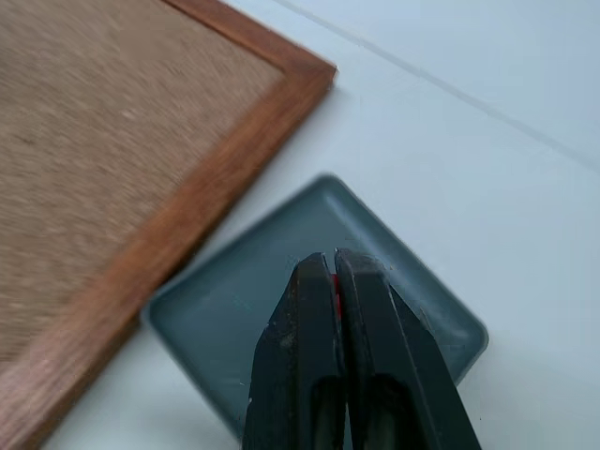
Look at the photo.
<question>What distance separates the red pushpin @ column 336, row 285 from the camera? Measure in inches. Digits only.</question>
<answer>3.1</answer>
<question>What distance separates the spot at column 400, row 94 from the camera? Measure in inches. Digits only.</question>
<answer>7.0</answer>
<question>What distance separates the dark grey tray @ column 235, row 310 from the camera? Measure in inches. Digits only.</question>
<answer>4.7</answer>
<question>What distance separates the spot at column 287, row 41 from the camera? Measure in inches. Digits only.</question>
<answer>6.8</answer>
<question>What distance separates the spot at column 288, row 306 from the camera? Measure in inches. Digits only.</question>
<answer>2.9</answer>
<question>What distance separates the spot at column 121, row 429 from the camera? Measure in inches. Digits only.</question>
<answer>3.9</answer>
